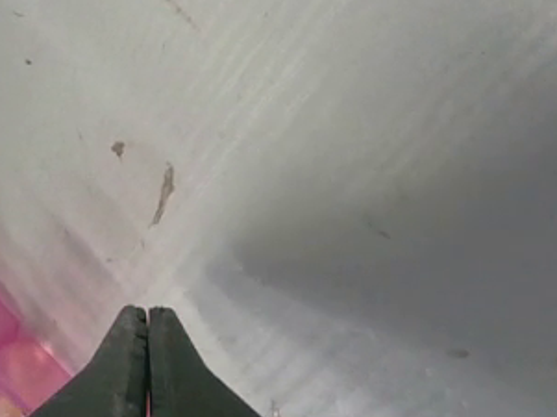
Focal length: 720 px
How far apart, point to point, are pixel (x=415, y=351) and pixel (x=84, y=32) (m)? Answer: ~0.100 m
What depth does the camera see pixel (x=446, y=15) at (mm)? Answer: ~122 mm
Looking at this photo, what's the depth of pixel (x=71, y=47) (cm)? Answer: ~16.7 cm
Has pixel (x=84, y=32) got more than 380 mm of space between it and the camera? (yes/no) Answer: no
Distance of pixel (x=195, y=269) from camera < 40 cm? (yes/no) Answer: yes
